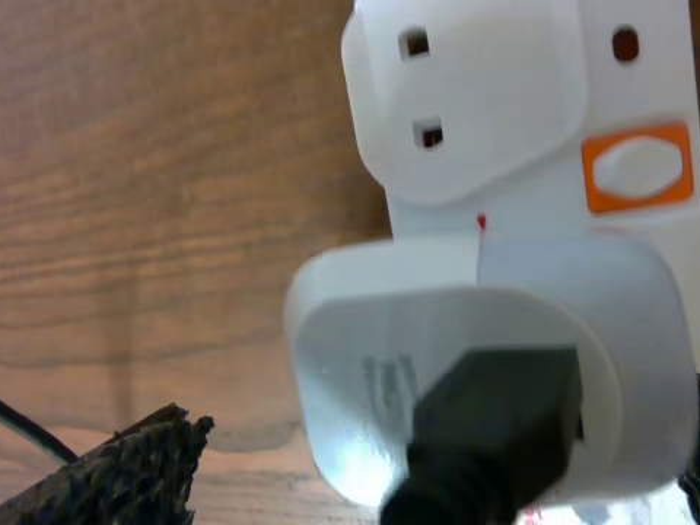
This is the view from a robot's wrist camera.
how much the gripper must go left-right, up-down and front-back for touching the socket located at x=651, y=88 in cm? Answer in JSON. Use signs: + is right and up and forward. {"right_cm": 4.6, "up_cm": 6.4, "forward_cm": 2.3}
Vertically, in the gripper's view, how far is the white plug located at x=487, y=336 from the jaws' center line in cm? Answer in JSON. Use signs: + is up. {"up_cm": 3.2}
Looking at the image, is the white plug located at x=487, y=336 situated on the gripper's left or right? Answer in JSON. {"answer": "right"}
